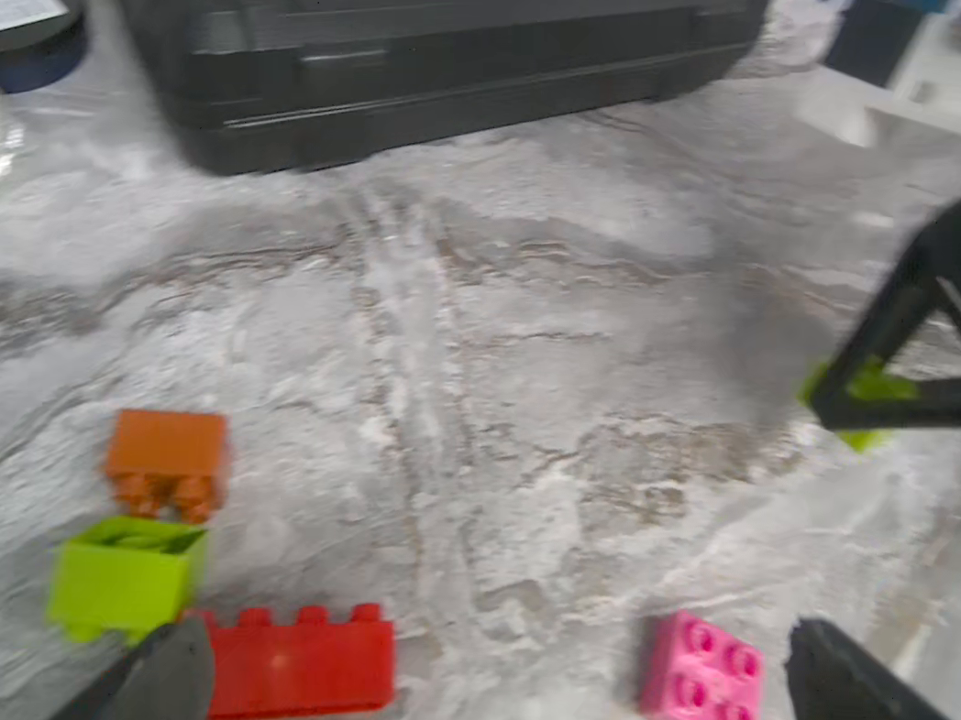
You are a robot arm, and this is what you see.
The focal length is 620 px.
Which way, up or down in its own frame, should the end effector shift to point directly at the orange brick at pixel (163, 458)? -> Down
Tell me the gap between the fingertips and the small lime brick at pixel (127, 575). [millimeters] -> About 127 millimeters
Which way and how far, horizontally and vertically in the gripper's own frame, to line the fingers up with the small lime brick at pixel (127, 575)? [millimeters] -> 102 millimeters left / 49 millimeters down
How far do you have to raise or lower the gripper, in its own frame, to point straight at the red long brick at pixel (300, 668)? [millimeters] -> 70 millimeters down
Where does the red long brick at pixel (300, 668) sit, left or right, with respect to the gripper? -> Left
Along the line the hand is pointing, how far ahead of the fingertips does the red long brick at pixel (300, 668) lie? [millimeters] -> About 47 millimeters
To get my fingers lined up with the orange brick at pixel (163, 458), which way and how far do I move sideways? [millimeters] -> 102 millimeters left
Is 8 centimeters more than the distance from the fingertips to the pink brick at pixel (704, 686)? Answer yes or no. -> No
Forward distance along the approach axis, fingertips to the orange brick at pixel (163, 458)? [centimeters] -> About 8.6 centimeters
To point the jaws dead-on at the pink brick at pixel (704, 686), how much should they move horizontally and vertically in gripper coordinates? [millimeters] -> 69 millimeters right / 109 millimeters down
